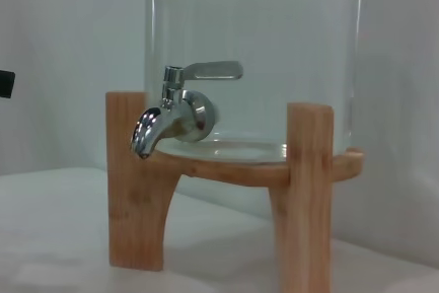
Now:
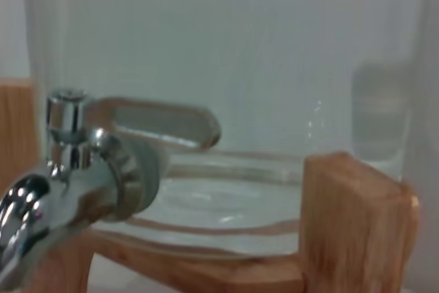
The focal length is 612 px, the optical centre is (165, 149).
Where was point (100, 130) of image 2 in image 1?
[186, 89]
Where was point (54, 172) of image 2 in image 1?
[164, 104]
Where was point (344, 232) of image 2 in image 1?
[303, 132]
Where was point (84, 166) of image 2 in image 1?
[175, 104]
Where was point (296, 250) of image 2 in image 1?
[286, 161]
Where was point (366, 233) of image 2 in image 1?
[312, 128]
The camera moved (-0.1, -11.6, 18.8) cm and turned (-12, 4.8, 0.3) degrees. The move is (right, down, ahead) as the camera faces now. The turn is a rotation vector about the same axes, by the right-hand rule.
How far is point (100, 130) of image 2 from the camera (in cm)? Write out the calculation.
In image 1: (186, 89)
Lens distortion: small
Corrected for the turn = (186, 89) rotated by (12, -4.8, -0.3) degrees = (134, -45)
Parallax in y = -45 - 130 = -175 px
Pixels from centre = -45 - 149 = -194 px
Depth = (focal length * move down - pixels from centre * move ahead) / parallax = (612 * (-11.6) - (-194) * 18.8) / (-175) = (-7099.2 - (-3647.2)) / (-175) = -3452 / (-175) = 19.7 cm
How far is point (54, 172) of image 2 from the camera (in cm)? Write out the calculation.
In image 1: (164, 104)
Lens distortion: small
Corrected for the turn = (164, 104) rotated by (12, -4.8, -0.3) degrees = (111, -29)
Parallax in y = -29 - 172 = -201 px
Pixels from centre = -29 - 149 = -178 px
Depth = (focal length * move down - pixels from centre * move ahead) / parallax = (612 * (-11.6) - (-178) * 18.8) / (-201) = (-7099.2 - (-3346.4)) / (-201) = -3752.8 / (-201) = 18.7 cm
